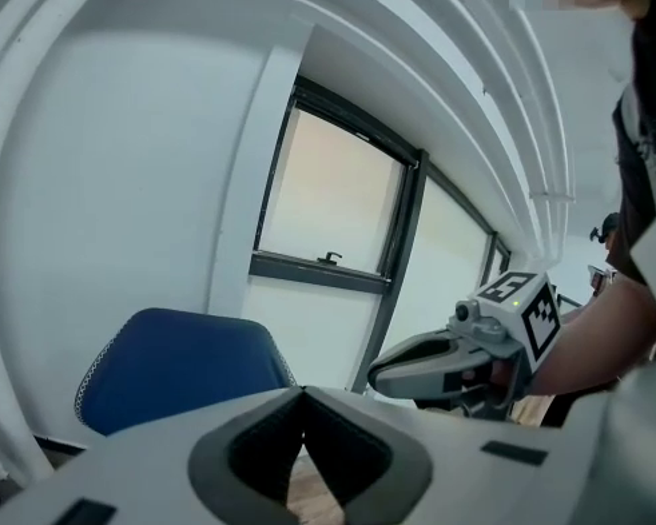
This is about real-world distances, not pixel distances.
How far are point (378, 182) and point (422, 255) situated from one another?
631mm

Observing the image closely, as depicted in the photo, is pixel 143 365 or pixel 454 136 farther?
pixel 454 136

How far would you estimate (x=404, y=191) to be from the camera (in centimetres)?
120.8

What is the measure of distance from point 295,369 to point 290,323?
310 millimetres

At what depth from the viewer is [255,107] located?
45.9 centimetres

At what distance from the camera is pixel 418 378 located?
0.154 metres

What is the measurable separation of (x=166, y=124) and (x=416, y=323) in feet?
6.001

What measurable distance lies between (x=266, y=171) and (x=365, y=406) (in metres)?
0.554

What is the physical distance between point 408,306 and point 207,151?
1.476 meters

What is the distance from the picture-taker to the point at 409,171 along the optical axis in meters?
1.197

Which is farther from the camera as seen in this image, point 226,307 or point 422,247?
point 422,247

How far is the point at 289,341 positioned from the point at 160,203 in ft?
2.817

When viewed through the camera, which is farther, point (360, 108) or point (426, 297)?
point (426, 297)

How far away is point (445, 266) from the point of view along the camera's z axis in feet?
5.398

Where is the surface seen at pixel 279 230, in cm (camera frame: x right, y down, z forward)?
(-22.0, -15.2, 91.7)

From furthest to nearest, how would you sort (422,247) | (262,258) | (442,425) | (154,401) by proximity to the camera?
(422,247) → (262,258) → (154,401) → (442,425)

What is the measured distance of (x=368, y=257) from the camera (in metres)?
1.214

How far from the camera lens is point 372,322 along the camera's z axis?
127.8cm

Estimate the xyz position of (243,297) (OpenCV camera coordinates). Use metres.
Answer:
(-0.232, 0.095, 0.520)

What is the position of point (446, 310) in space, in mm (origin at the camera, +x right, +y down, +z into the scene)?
(1155, 436, 1805)

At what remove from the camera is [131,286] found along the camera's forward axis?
1.209 feet

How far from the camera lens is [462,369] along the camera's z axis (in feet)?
0.486

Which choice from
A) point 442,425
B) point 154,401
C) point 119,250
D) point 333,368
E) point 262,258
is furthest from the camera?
point 333,368
